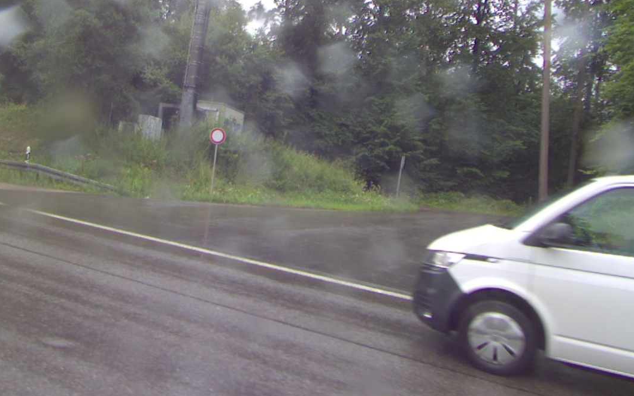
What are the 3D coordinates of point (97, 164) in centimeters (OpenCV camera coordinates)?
(-831, -119, 2149)

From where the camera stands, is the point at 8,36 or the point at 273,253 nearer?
the point at 273,253

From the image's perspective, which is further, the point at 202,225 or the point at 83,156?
the point at 202,225

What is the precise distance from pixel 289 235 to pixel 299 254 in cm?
266

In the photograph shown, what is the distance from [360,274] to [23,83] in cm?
2675

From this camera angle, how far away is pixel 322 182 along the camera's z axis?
29.7 metres

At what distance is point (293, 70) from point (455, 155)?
17484 millimetres

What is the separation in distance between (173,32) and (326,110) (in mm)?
14428

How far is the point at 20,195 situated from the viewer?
771 inches

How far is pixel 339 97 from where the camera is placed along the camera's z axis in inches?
2148

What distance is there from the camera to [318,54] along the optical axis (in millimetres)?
48060

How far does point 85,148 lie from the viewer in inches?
895

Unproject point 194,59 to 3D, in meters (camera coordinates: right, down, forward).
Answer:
(-6.44, -7.04, 30.30)

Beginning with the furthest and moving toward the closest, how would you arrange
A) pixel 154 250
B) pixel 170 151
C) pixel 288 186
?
pixel 288 186 → pixel 170 151 → pixel 154 250

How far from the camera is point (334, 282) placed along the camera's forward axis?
30.3 feet

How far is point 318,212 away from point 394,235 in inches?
294

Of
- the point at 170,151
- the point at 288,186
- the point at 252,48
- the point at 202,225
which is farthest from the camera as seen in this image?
the point at 252,48

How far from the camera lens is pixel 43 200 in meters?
19.7

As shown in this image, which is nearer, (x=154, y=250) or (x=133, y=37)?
(x=154, y=250)

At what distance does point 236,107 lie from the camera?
38721 millimetres

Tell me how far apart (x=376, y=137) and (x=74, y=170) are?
30.7 meters

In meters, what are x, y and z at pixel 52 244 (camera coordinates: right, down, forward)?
(-3.99, 0.69, 8.52)

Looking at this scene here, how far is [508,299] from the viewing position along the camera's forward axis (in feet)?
18.8
